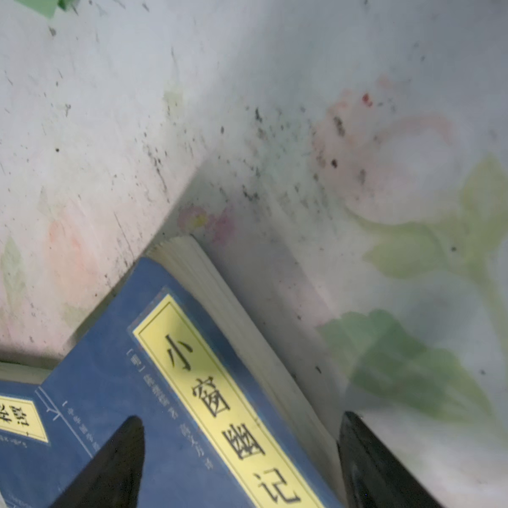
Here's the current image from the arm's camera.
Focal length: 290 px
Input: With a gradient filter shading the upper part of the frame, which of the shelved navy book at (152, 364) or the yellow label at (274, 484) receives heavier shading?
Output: The shelved navy book.
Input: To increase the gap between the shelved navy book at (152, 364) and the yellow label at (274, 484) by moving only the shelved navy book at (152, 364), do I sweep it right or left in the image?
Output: Left.
